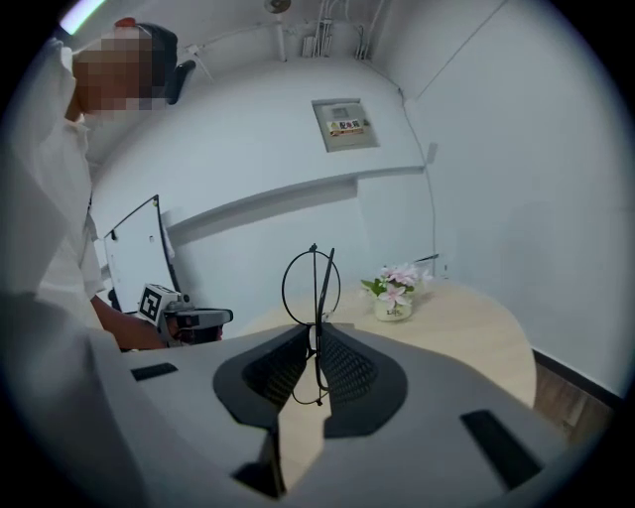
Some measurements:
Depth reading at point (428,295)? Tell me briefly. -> Approximately 515 mm.
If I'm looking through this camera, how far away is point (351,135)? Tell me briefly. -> 1026 mm or so.
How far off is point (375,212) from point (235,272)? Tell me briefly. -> I'd say 1249 mm.
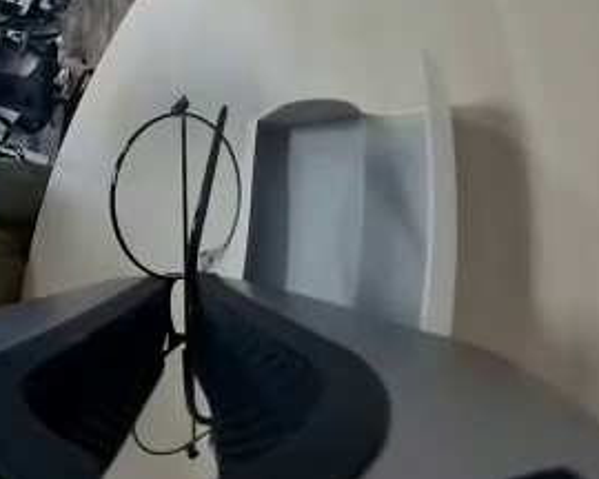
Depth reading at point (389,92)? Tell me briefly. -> Approximately 153 mm.
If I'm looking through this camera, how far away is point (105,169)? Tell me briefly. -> 301 mm or so.
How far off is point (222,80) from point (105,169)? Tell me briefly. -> I'd say 176 mm.
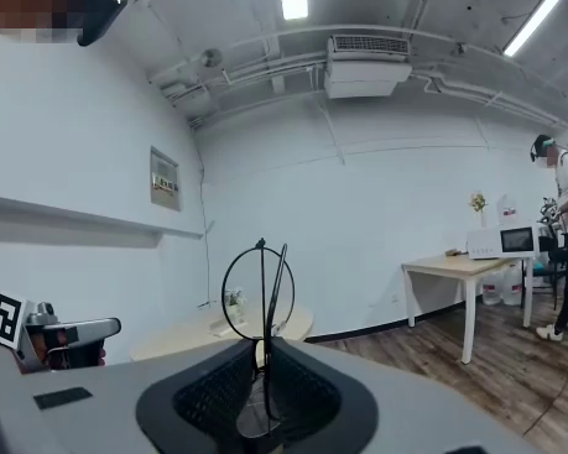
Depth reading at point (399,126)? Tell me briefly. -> Approximately 2236 mm.
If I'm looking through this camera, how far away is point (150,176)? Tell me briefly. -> 1392 mm or so.
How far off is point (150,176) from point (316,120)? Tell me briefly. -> I'd say 2044 mm.
